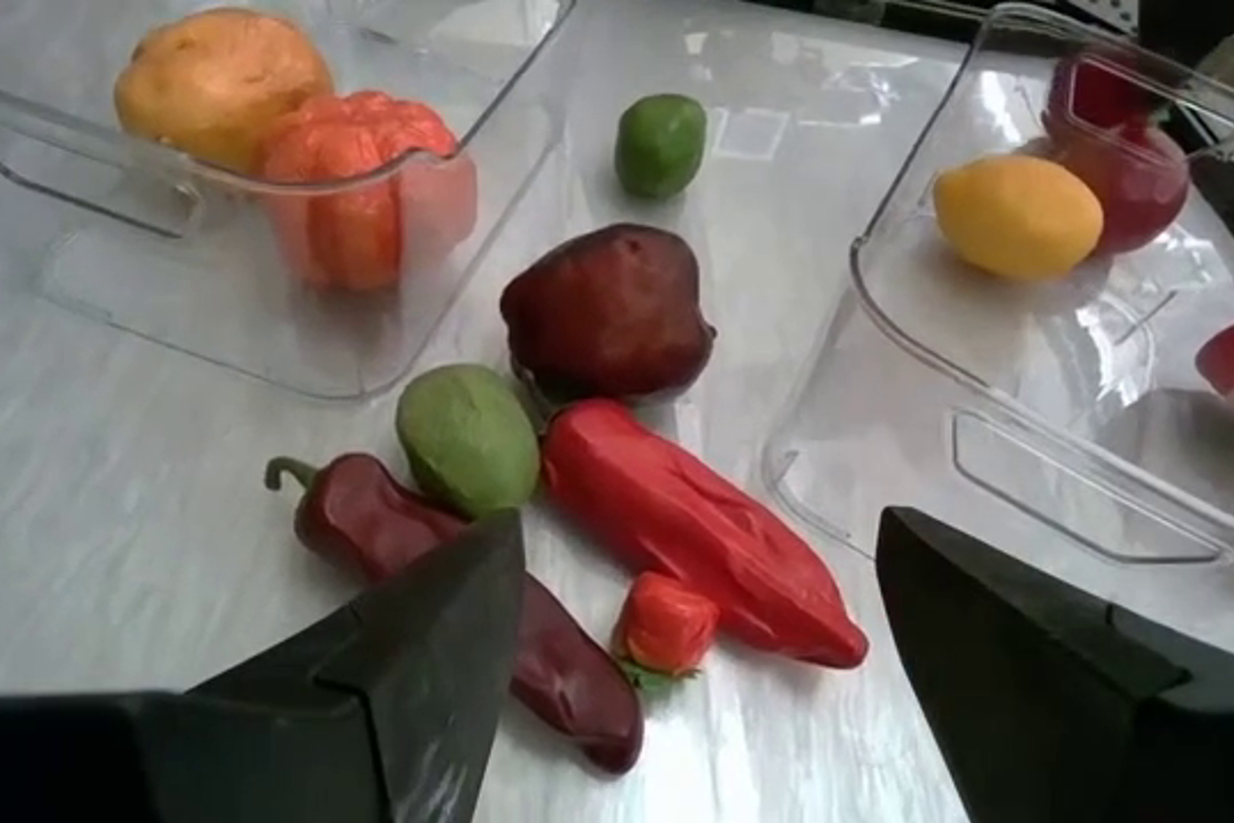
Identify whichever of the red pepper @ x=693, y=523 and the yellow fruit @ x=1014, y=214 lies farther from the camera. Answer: The yellow fruit is more distant.
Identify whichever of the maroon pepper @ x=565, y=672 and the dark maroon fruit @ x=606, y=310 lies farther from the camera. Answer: The dark maroon fruit is more distant.
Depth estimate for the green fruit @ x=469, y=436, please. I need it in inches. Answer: I'd say 9.1 in.
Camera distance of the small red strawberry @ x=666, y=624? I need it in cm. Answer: Around 22.4 cm.
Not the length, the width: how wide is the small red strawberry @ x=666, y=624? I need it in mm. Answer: About 28 mm, judging by the image.
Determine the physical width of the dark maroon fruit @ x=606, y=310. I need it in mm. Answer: That'd be about 69 mm.
